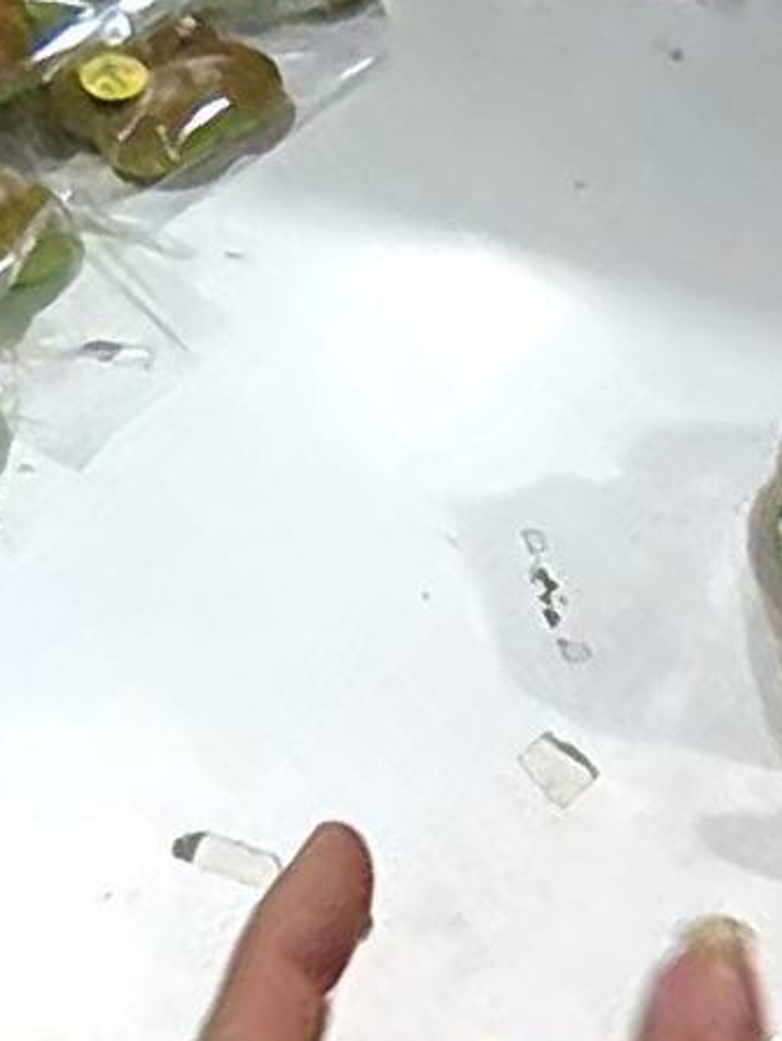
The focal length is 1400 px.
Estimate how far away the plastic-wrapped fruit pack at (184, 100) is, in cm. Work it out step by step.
Edges: (75, 142), (273, 61)
Real size ~ 11.2 cm
Size in pixels = sqrt((273 - 75)**2 + (142 - 61)**2) = 214 px
Depth = focal length * real size / size in pixels = 1400 * 11.2 / 214 = 73.3 cm
